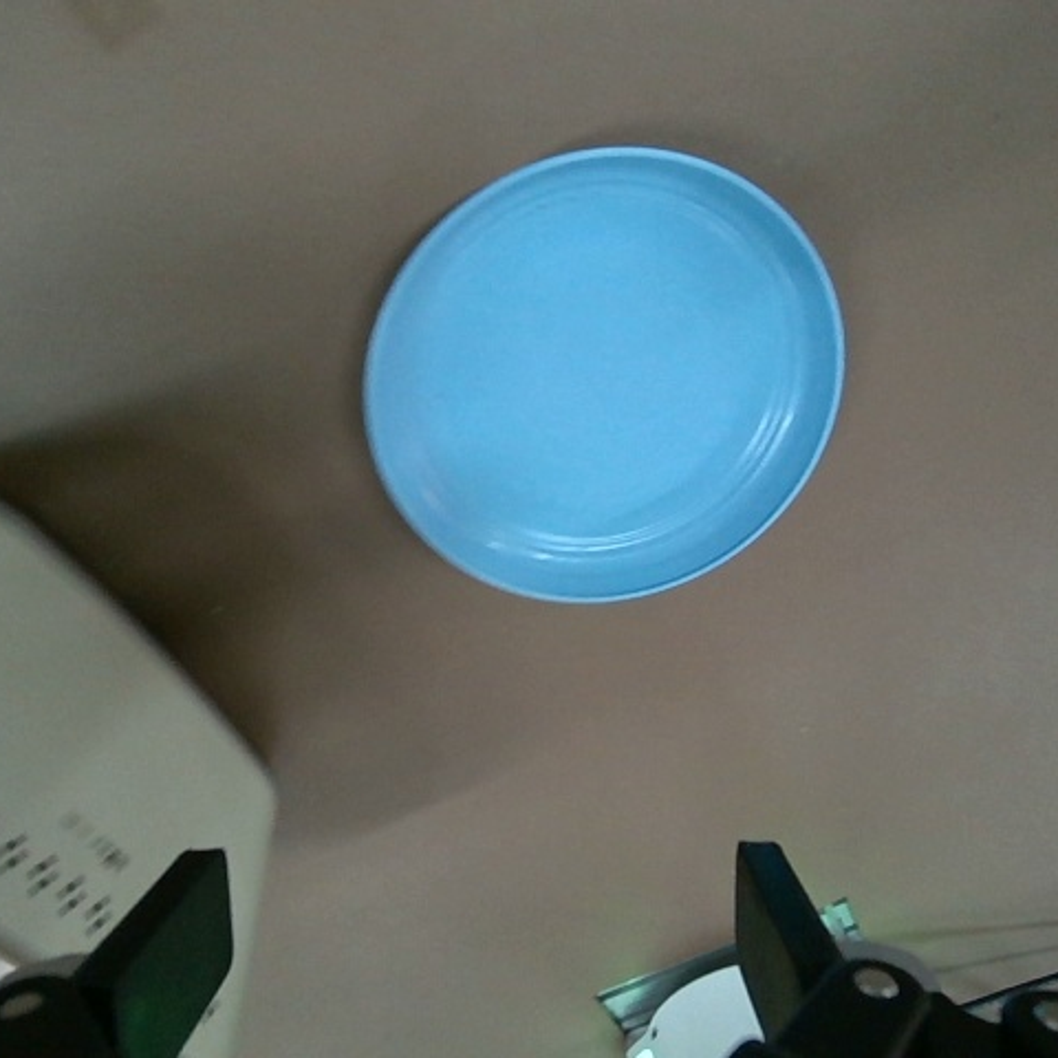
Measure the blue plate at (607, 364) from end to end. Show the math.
True span ≈ 19.9 cm
Endpoints: (366, 374), (840, 374)
Span in the image = 840 − 366 = 474 px
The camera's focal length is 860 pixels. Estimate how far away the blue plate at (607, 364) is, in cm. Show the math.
Distance from the camera = focal length × true span ÷ span in the image = 860 × 19.9 ÷ 474 = 36.1 cm
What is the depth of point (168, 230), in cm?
32.0
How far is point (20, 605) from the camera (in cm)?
32.7
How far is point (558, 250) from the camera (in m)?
0.33
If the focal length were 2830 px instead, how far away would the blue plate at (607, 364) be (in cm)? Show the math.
Distance from the camera = focal length × true span ÷ span in the image = 2830 × 19.9 ÷ 474 = 118.8 cm
